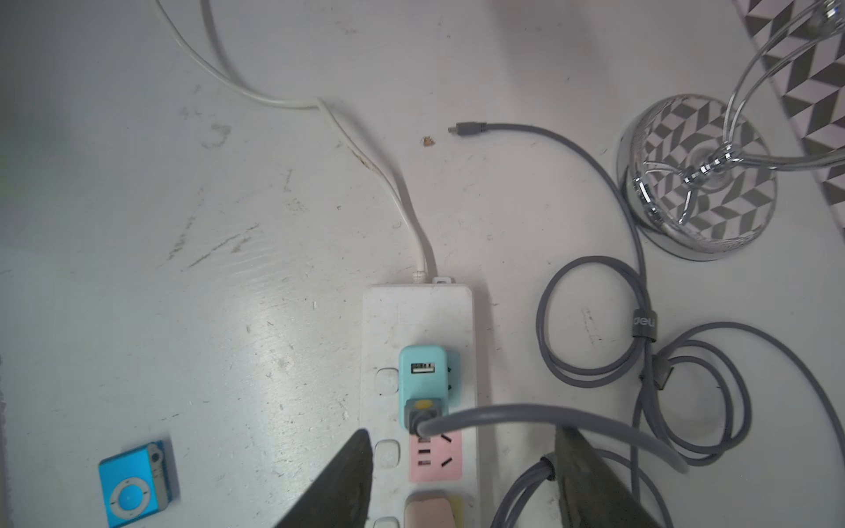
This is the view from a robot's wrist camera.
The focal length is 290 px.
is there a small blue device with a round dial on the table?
Yes, there's one at the lower left.
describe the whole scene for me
A scuffed white surface seen from above, with a white power strip near the bottom center that has a teal adapter plugged in. Grey cables are coiled on the right near a shiny round metal base, and a small blue music player sits at the lower left. Dark gripper fingers show at the bottom edge, with a grey cable running across in front of them.
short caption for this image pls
Tabletop with cables and electronics
Fingertips to the teal adapter seen at x=423, y=379: how far? Round it.
8 centimeters
